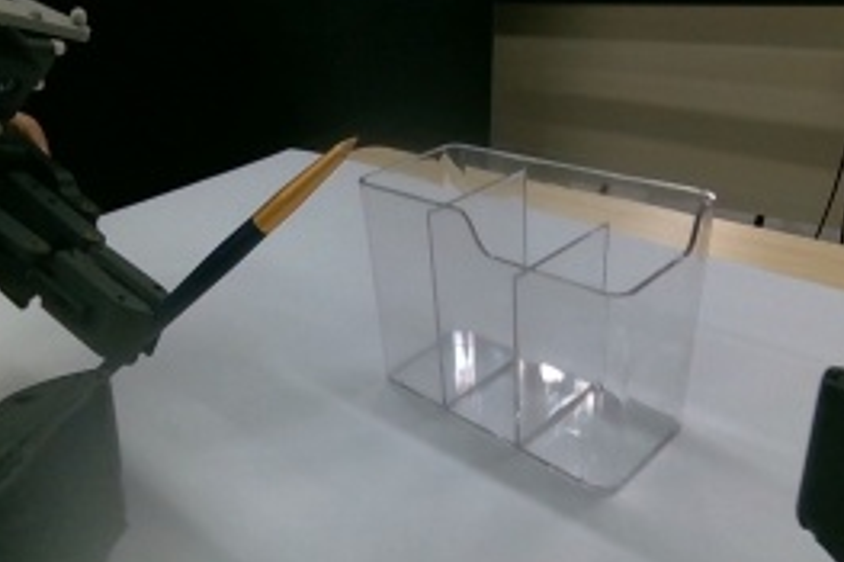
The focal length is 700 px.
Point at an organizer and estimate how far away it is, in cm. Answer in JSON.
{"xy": [576, 377], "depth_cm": 24.1}
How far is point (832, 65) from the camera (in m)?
1.248
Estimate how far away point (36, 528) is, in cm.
6.3
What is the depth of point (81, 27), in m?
0.253
